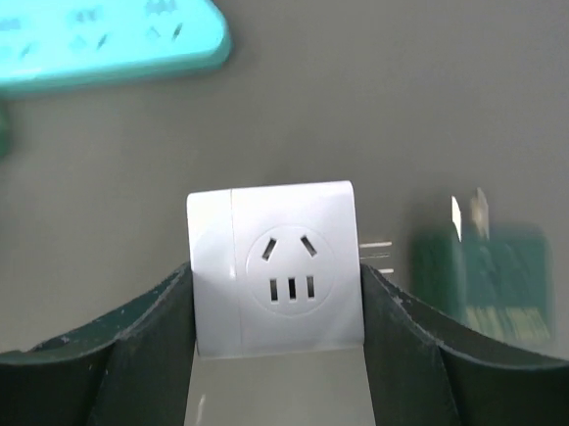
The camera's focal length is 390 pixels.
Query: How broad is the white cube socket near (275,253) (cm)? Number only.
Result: 5.7
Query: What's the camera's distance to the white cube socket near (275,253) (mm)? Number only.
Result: 130
